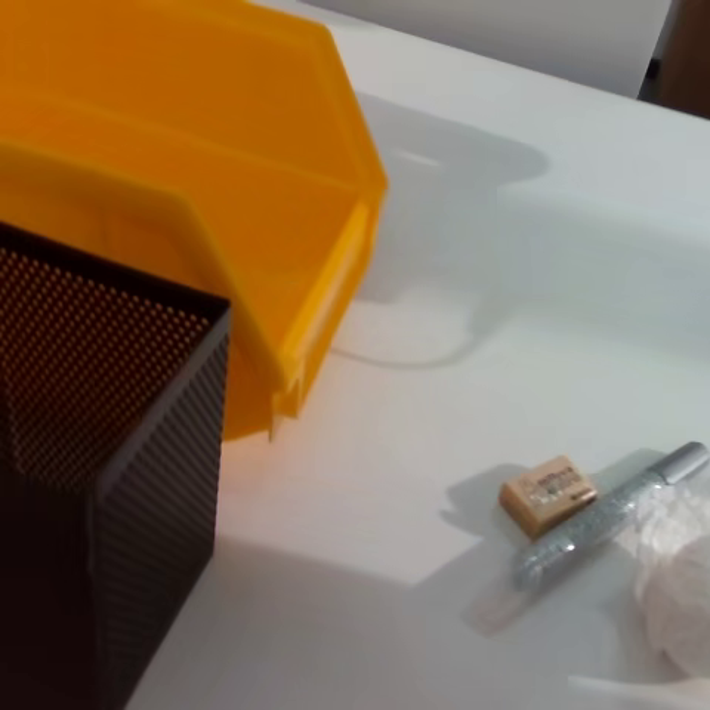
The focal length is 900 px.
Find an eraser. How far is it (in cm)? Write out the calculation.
Position in the image: (548, 494)
Edge pixels: (510, 517), (579, 471)
Apparent size = √((579 − 510)² + (517 − 471)²) = 83 px
Real size ≈ 3.4 cm
Distance = focal length × real size ÷ apparent size = 900 × 3.4 ÷ 83 = 36.9 cm
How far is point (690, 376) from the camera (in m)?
0.438
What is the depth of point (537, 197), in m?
0.538
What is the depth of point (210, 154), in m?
0.383
